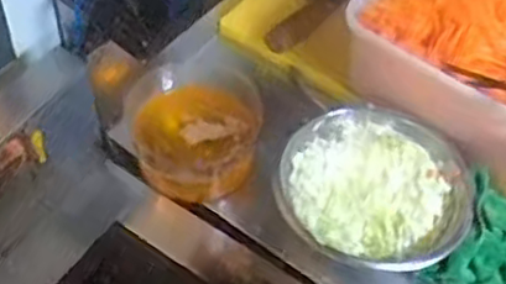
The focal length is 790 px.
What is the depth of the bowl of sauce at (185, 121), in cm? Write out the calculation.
Endpoints: (192, 58), (192, 203)
Real size ~ 15.0 cm
Size in pixels = 203 - 58 = 145 px
Distance = focal length * real size / size in pixels = 790 * 15.0 / 145 = 81.7 cm
